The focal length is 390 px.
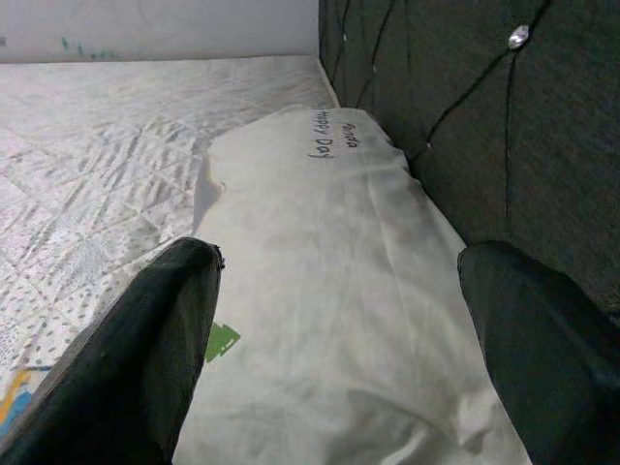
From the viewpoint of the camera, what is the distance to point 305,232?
1.307ft

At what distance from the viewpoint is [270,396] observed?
1.030ft

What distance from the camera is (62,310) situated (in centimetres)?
54.3

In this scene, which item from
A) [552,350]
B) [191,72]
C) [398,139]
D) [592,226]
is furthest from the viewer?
[191,72]

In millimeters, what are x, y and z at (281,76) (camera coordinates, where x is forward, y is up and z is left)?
(1207, 470, 88)

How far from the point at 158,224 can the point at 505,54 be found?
0.570 metres

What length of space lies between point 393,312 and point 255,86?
987 mm

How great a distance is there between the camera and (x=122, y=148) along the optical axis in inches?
34.86

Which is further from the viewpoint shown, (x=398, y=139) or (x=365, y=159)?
(x=398, y=139)

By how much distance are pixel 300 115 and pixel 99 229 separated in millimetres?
393

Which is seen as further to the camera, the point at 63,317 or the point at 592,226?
the point at 63,317

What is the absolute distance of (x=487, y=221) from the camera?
376 mm

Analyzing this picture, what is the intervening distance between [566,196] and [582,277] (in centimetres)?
5.7

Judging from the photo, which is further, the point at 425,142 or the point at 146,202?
the point at 146,202

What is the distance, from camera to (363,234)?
0.387 meters

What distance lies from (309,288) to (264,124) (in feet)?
1.179

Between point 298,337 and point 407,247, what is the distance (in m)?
0.134

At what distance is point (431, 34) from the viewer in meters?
0.471

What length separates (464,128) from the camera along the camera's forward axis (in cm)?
41.0

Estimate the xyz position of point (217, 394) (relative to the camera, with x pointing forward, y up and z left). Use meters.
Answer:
(0.327, -0.136, 0.077)

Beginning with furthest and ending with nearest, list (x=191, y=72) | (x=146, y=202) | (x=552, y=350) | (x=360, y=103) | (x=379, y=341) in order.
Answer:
(x=191, y=72), (x=360, y=103), (x=146, y=202), (x=379, y=341), (x=552, y=350)

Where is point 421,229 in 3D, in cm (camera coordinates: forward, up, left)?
(40.9, 0.1, -11.6)

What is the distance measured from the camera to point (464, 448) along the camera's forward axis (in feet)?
0.971
